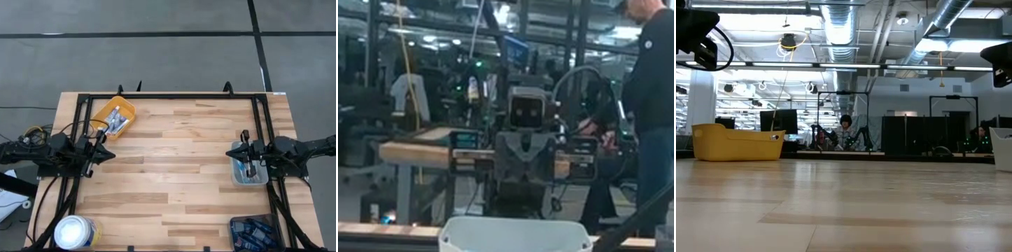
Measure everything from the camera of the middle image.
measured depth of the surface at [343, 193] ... 170.2 in
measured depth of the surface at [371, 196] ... 107.1 in
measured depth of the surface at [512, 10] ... 185.0 in
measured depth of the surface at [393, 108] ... 174.4 in
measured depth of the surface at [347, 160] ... 187.0 in
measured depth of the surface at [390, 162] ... 80.7 in
